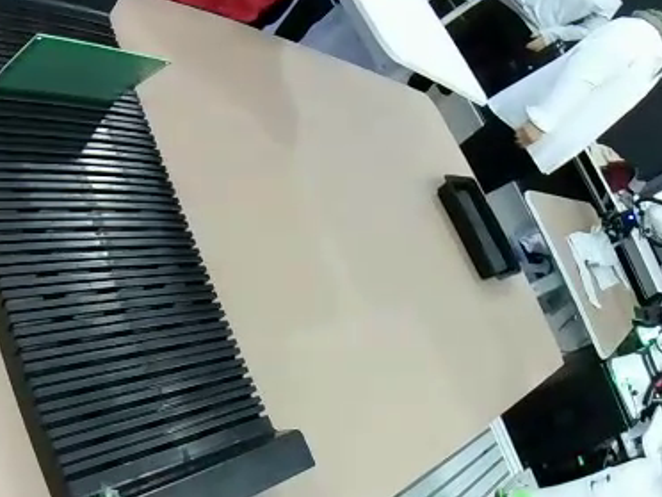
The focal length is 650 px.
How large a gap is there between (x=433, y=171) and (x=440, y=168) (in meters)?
0.048

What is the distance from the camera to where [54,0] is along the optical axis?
504 mm

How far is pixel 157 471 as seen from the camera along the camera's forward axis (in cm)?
35.9

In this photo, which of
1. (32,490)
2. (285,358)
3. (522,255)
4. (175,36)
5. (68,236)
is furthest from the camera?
(522,255)

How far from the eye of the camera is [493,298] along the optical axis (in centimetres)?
100.9

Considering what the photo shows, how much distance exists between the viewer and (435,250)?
90.9cm

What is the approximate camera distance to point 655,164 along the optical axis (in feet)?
14.830

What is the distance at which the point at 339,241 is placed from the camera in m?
0.715

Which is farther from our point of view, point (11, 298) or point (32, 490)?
point (11, 298)

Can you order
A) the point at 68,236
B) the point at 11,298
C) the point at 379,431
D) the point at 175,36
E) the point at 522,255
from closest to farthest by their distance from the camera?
the point at 11,298, the point at 68,236, the point at 379,431, the point at 175,36, the point at 522,255

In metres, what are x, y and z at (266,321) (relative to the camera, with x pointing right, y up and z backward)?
(-0.056, -0.062, -0.550)

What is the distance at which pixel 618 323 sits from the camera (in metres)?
2.297

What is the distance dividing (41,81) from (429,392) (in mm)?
512

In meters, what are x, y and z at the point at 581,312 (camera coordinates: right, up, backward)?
(0.802, -0.190, -1.957)

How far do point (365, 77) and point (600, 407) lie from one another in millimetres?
1458

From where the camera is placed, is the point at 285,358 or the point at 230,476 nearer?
the point at 230,476

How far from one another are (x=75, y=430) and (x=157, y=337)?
0.096 metres

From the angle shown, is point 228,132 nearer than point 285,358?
No

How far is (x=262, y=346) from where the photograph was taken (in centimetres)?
53.1

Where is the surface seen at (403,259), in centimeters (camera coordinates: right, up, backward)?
(9.1, -1.3, -81.7)

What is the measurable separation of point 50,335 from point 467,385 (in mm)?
560

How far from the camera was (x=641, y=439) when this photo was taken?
1.988m

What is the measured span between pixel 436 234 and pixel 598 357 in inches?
49.40
